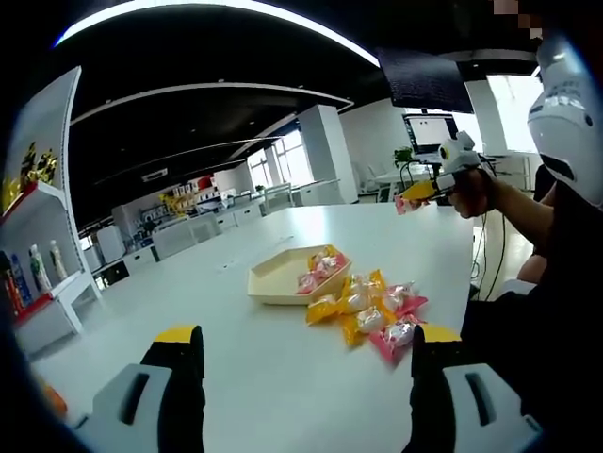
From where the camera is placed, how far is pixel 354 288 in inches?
11.45

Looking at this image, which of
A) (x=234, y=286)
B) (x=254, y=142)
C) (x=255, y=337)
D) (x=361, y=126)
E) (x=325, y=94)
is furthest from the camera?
(x=254, y=142)

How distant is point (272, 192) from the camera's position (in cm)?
292.9

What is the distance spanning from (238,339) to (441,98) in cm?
118.1

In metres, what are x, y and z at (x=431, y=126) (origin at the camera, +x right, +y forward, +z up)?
(0.635, 0.770, 0.522)

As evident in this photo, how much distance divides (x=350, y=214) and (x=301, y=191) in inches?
98.67

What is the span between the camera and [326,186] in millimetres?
3793

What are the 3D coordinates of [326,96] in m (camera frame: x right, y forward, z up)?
(0.409, 3.605, 2.866)

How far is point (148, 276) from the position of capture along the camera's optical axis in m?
0.67

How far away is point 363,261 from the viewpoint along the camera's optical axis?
0.41m

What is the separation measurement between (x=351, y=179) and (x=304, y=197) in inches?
64.11

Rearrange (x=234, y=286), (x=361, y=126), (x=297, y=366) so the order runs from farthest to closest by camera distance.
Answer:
(x=361, y=126), (x=234, y=286), (x=297, y=366)

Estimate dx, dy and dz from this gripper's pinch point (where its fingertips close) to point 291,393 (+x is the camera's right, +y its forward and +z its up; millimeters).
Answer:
(-14, 33, -122)

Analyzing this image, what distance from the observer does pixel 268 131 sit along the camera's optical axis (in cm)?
505.8

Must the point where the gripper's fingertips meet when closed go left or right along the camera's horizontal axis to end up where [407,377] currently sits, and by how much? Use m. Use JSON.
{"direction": "right", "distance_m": 0.103}

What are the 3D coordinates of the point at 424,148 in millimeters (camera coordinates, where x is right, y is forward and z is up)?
(572, 794, 395)

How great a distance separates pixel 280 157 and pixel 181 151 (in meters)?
2.80

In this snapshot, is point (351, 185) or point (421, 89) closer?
point (421, 89)

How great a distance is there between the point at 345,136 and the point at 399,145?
154.5cm

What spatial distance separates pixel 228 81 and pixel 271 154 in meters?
3.22

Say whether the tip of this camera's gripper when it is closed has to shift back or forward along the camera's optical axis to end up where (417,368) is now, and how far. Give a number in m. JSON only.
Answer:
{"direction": "back", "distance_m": 0.061}

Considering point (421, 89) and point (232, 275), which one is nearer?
point (232, 275)

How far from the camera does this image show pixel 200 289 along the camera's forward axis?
454mm

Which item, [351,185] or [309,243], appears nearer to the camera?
[309,243]

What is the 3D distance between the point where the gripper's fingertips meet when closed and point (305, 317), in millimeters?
179

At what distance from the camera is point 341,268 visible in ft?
1.16

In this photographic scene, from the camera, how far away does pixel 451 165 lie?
286 millimetres
